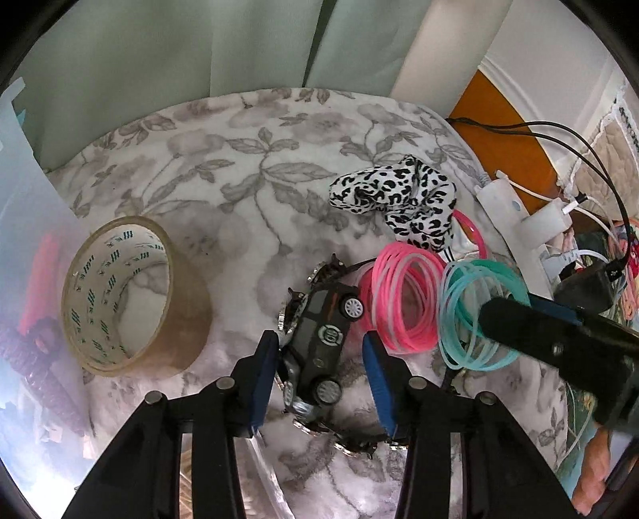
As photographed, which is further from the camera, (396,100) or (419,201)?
(396,100)

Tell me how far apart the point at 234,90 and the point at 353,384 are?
306 millimetres

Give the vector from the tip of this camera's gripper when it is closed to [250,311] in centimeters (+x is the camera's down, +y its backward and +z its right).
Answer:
(-1.2, -1.4, -4.1)

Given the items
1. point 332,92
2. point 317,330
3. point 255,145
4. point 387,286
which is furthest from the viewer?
point 332,92

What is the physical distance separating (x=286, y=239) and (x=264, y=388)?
0.105 m

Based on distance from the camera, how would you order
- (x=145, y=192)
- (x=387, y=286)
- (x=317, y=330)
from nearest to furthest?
(x=317, y=330) < (x=387, y=286) < (x=145, y=192)

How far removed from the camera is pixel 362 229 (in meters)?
0.177

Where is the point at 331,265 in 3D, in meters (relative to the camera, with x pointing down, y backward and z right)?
(-0.005, -0.155, 0.009)

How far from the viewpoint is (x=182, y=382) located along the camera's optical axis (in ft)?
0.401

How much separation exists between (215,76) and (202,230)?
18.1 cm

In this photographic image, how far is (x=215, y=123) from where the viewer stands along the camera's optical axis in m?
0.207

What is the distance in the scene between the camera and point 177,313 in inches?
3.83

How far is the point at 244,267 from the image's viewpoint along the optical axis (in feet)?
0.508

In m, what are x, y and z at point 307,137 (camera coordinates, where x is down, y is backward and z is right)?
(-0.131, -0.210, -0.010)

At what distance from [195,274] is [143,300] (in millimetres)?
50

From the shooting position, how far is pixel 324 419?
12.5 centimetres

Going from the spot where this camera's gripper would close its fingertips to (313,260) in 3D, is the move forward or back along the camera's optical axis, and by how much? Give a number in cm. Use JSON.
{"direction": "forward", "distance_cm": 3.2}

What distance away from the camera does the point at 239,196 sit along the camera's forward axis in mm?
175

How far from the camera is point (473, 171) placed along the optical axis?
0.770 ft

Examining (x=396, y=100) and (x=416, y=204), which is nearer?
(x=416, y=204)

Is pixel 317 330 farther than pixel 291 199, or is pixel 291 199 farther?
pixel 291 199

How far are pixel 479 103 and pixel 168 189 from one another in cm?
37.0

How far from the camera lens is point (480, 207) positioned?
8.34 inches

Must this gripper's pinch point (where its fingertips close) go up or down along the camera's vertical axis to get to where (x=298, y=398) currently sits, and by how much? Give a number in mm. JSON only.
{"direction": "down", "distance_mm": 20}

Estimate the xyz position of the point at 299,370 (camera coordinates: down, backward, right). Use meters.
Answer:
(0.043, -0.102, -0.008)

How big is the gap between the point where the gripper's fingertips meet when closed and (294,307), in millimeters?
21

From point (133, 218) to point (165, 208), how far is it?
69mm
